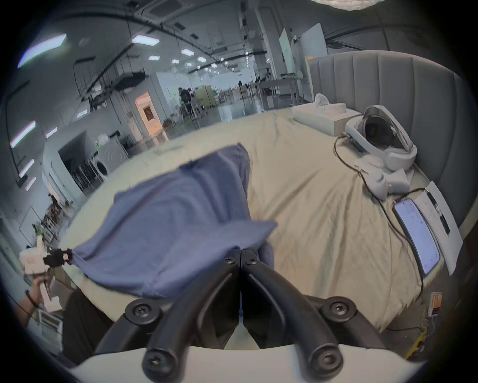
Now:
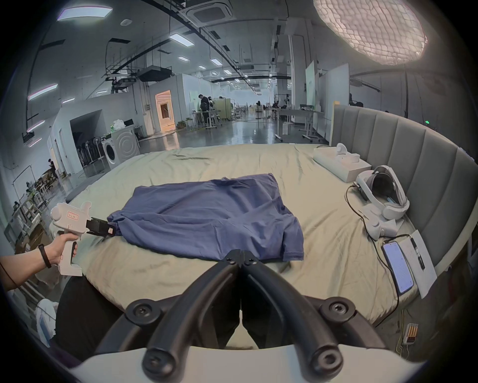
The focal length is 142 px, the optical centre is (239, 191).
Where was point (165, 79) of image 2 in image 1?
[141, 82]
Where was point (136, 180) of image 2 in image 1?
[118, 187]
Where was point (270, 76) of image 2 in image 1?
[247, 54]
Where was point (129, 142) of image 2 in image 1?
[117, 153]
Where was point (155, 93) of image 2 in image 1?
[134, 99]
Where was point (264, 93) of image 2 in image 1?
[245, 72]
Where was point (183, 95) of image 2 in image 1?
[162, 93]
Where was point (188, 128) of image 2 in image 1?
[174, 124]
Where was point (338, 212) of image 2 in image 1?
[325, 171]
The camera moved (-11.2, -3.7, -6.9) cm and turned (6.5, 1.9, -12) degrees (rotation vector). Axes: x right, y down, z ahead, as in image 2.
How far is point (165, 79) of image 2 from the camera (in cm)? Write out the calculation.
In image 1: (141, 82)
Lens distortion: too large to triangulate
Depth by eye ≈ 502.9 cm
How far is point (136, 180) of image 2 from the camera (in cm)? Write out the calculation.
In image 1: (118, 187)
Lens distortion: too large to triangulate
Depth by eye ≈ 67.2 cm
